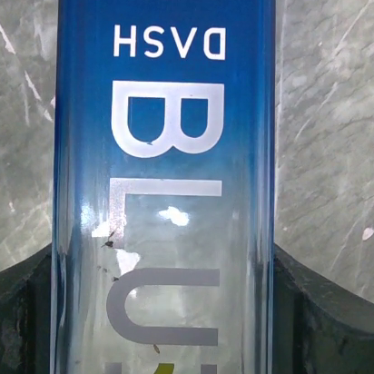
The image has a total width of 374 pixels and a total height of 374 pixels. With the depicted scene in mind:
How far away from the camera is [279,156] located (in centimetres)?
26.9

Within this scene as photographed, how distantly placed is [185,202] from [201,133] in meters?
0.018

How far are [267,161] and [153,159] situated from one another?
3.0cm

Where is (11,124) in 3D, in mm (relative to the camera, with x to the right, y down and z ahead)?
(-105, -37, 233)

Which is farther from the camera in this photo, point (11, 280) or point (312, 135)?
point (312, 135)

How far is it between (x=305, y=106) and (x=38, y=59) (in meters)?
0.169

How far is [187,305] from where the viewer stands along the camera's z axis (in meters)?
0.099

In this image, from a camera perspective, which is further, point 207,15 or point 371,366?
point 207,15

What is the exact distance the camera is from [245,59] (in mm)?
102

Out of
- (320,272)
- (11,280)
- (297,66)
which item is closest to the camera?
(11,280)

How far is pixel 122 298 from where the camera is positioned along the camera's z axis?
0.099 m

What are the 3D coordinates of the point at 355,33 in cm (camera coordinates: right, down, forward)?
(10.8, -9.8, 24.9)

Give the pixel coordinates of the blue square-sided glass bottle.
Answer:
[165,133]

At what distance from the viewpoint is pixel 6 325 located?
0.078 meters

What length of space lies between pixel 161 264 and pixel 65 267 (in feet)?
0.082

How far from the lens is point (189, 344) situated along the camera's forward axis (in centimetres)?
9.9

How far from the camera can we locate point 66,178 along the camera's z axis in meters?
0.100

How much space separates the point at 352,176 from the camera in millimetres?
283
